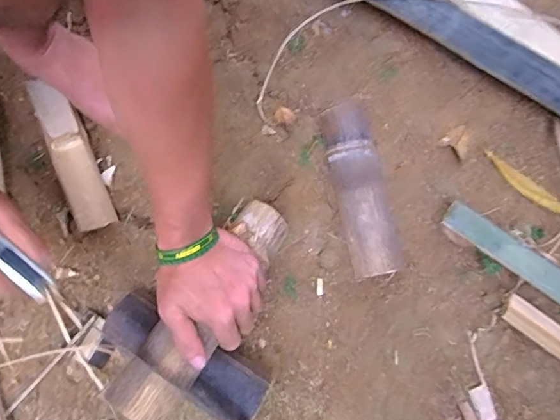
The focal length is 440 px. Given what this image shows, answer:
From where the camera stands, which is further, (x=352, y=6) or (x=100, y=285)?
(x=352, y=6)

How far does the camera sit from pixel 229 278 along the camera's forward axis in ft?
1.40

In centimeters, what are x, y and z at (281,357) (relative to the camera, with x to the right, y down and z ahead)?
(0.1, 16.5, 50.5)

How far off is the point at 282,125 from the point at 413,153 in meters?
0.17

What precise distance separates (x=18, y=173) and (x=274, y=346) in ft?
1.26

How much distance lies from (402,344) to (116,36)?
430 mm

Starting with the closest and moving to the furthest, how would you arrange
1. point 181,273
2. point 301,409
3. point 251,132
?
point 181,273
point 301,409
point 251,132

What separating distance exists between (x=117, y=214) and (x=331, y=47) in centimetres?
35.9

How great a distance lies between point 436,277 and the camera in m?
0.54

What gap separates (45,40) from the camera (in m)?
0.46

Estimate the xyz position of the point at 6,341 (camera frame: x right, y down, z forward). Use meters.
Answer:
(-0.316, 0.151, 0.498)

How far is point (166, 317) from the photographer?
0.41 m

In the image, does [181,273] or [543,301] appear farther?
[543,301]

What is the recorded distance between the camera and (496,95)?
0.57m

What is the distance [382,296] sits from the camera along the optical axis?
1.726 ft

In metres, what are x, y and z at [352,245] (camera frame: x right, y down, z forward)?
(0.084, 0.040, 0.517)

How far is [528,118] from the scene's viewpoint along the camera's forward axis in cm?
56.5

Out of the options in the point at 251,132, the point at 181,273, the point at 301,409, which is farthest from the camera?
the point at 251,132

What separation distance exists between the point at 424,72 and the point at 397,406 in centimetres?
40.9

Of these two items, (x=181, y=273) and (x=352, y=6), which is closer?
(x=181, y=273)

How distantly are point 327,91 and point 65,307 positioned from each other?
414 mm

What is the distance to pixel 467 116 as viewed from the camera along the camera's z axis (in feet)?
1.86

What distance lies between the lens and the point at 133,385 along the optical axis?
0.39m
